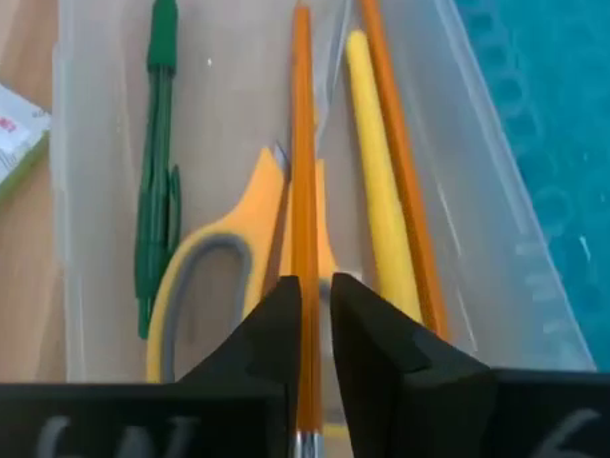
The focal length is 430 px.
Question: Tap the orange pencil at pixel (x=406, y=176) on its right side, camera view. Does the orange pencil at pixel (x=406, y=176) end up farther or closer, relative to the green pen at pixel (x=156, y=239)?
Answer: closer

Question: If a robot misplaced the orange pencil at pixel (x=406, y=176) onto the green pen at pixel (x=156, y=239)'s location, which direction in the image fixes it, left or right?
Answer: right

